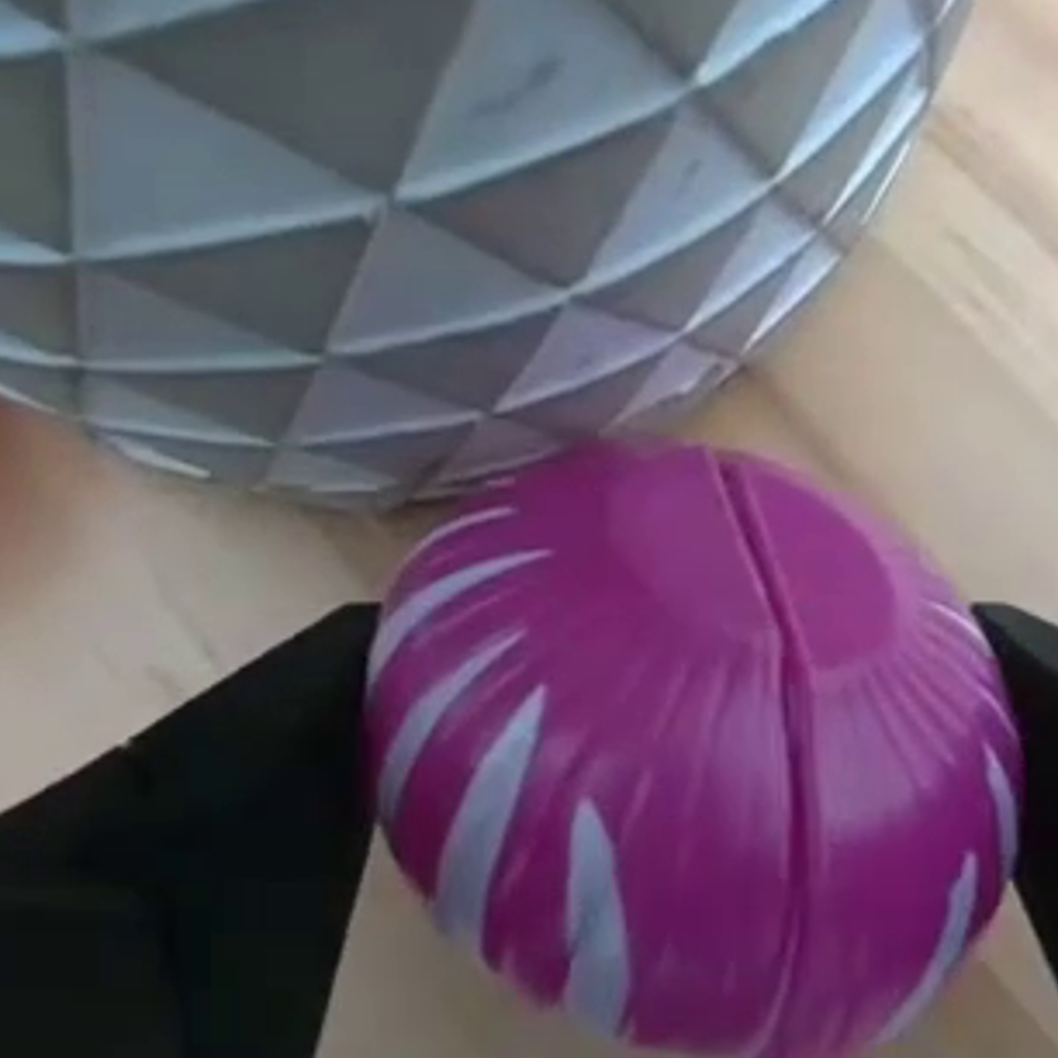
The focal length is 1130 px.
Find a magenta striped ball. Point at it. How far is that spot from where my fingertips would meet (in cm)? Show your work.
Where the fingertips would meet: pixel (697, 655), depth ≈ 10.9 cm
Magenta striped ball: pixel (693, 748), depth ≈ 7.8 cm
Forward = object depth − fingertip depth = 7.8 − 10.9 = -3.1 cm
Right of the fingertips ≈ -0.3 cm
Down from the fingertips ≈ 0.1 cm
Distance = √(forward² + right² + down²) = √((-3.1)² + (-0.3)² + 0.1²) = 3.1 cm
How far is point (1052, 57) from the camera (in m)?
0.14
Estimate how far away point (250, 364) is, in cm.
7.7
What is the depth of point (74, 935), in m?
0.05
